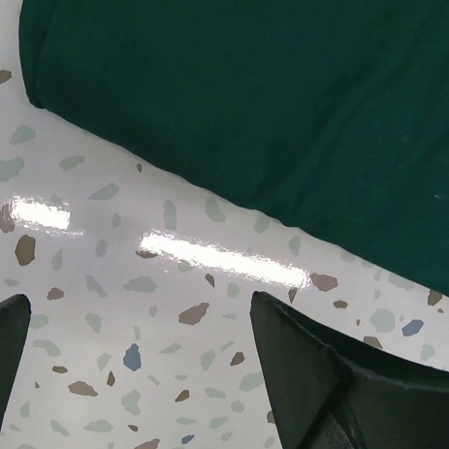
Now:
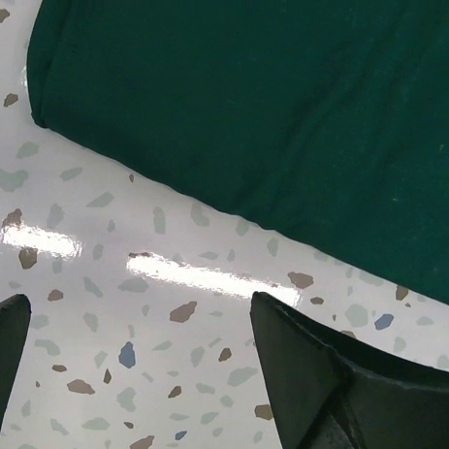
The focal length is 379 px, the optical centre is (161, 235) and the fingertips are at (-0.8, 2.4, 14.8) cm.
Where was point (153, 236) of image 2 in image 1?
[163, 232]
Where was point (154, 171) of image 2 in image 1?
[166, 160]
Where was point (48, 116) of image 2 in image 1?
[43, 94]
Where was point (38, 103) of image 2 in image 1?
[32, 78]
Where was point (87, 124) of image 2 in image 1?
[90, 105]
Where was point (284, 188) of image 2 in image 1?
[311, 181]
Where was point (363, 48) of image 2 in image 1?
[415, 17]
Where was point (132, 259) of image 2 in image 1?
[139, 257]
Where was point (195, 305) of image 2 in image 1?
[207, 307]
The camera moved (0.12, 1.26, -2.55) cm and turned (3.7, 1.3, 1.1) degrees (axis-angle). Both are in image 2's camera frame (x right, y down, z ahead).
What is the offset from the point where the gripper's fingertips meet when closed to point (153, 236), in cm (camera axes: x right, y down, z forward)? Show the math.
In image 1: (163, 232)
Lens distortion: small
Without the rotation = (163, 232) rotated by (-3.7, -1.3, -1.1) degrees = (155, 257)
Parallax in y = 257 − 236 = 21 px
Pixels from centre = 257 − 235 = 22 px
Depth = (focal length × move down − pixels from centre × move ahead) ÷ parallax = (379 × 1.26 − 22 × (-2.55)) ÷ 21 = (477.54 − (-56.1)) ÷ 21 = 533.64 ÷ 21 = 25.4 cm
Right of the camera = (x − centre x) × depth ÷ focal length = (153 − 161) × 25.4 ÷ 379 = -0.5 cm
Down from the camera = (y − centre y) × depth ÷ focal length = (236 − 235) × 25.4 ÷ 379 = 0.1 cm
Offset = (right, down, depth) − fingertips = (-0.5, 0.1, 25.4) − (-0.8, 2.4, 14.8) = (0.3, -2.3, 10.6) cm
Between the fingers? no
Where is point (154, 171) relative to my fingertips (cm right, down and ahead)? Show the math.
In image 1: (166, 160)
Lens distortion: small
Without the rotation = (166, 160) rotated by (-3.7, -1.3, -1.1) degrees = (156, 185)
Parallax in y = 185 − 171 = 14 px
Pixels from centre = 185 − 235 = -50 px
Depth = (focal length × move down − pixels from centre × move ahead) ÷ parallax = (379 × 1.26 − (-50) × (-2.55)) ÷ 14 = (477.54 − 127.5) ÷ 14 = 350.04 ÷ 14 = 25.0 cm
Right of the camera = (x − centre x) × depth ÷ focal length = (154 − 161) × 25.0 ÷ 379 = -0.5 cm
Down from the camera = (y − centre y) × depth ÷ focal length = (171 − 235) × 25.0 ÷ 379 = -4.2 cm
Offset = (right, down, depth) − fingertips = (-0.5, -4.2, 25.0) − (-0.8, 2.4, 14.8) = (0.3, -6.6, 10.2) cm
Between the fingers? no
